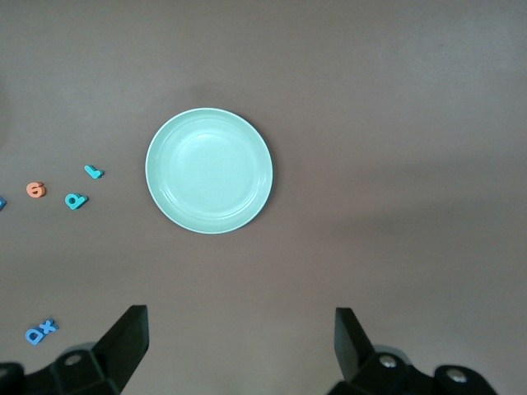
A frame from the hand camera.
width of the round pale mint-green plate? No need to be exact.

197 mm.

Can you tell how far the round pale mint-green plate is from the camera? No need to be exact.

516 mm.

